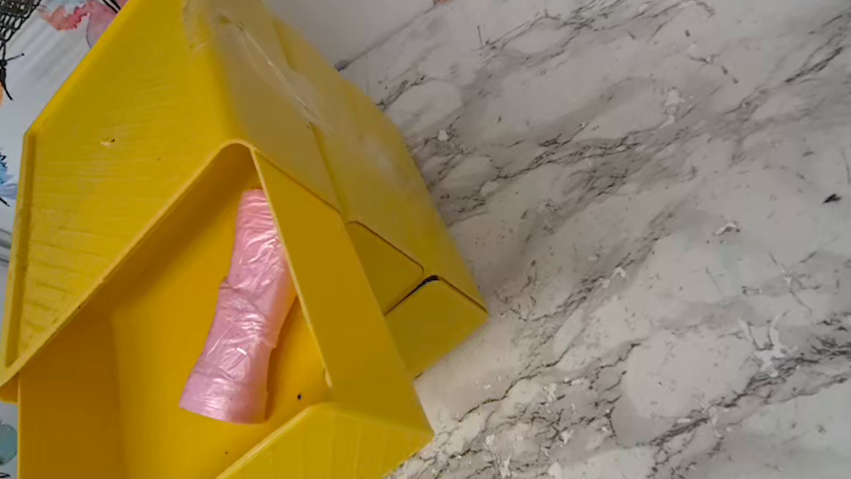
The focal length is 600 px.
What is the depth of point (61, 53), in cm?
58.9
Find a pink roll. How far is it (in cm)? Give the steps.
Position in the image: (258, 292)
Endpoints: (218, 298), (285, 319)
Apparent size = sqrt((285 - 218)**2 + (319 - 298)**2) = 70 px
True size ~ 3.2 cm
Depth = focal length * true size / apparent size = 600 * 3.2 / 70 = 27.4 cm
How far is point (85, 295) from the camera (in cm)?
27.7
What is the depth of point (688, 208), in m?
0.355
